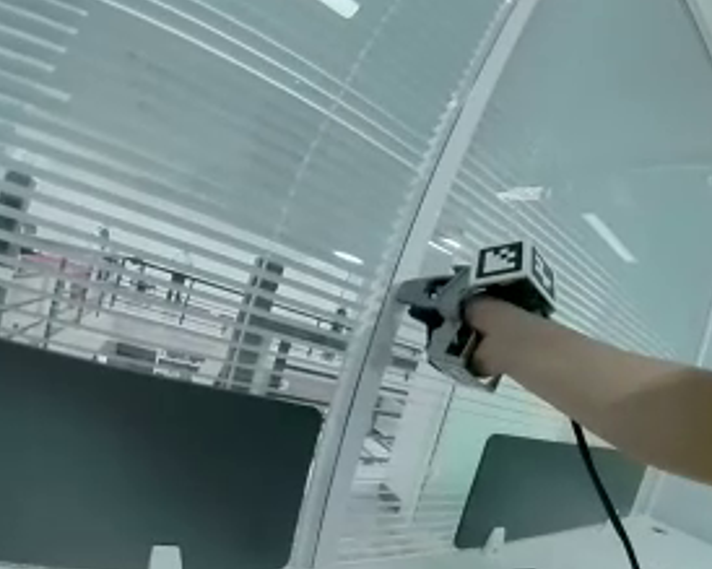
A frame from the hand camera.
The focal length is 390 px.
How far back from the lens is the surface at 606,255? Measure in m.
0.771 meters
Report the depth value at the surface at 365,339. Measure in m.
0.560 meters
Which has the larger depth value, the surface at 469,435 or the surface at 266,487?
The surface at 469,435
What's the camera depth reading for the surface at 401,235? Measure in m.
0.578 meters
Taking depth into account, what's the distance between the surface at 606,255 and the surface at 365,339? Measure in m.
0.596 meters
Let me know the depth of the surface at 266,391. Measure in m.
0.513 meters
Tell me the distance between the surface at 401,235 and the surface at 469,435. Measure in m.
0.351 meters
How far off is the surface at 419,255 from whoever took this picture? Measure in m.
0.574 meters
